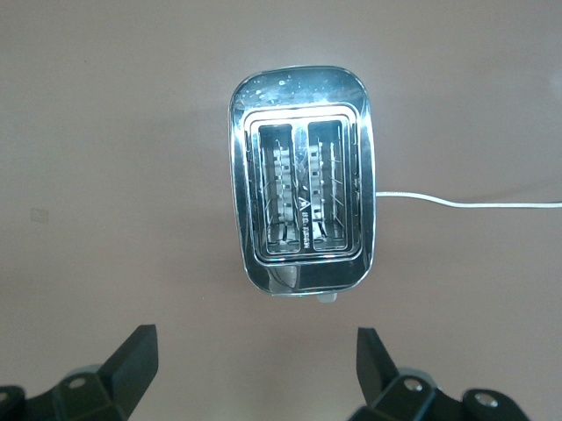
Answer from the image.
- Which is closer to where the photo was taken from, the point at [445, 46] or the point at [489, 352]?
A) the point at [489, 352]
B) the point at [445, 46]
- B
- Let me check the distance from the point at [485, 221] to the point at [454, 289].
A) 25.5 cm
B) 12.6 cm
C) 51.7 cm
D) 104.7 cm
- B
- please estimate depth for the point at [485, 221]
A) 31.9 cm
B) 97.0 cm
C) 169.1 cm
D) 55.6 cm
- D
- Could you estimate how far the point at [500, 271] is from the camera?
A) 57.0 cm
B) 99.3 cm
C) 32.7 cm
D) 18.8 cm
- A
- Estimate depth: the point at [318, 326].
A) 58.9 cm
B) 42.0 cm
- A
- the depth at the point at [463, 353]?
A) 59.6 cm
B) 224.2 cm
C) 115.6 cm
D) 30.7 cm
- A
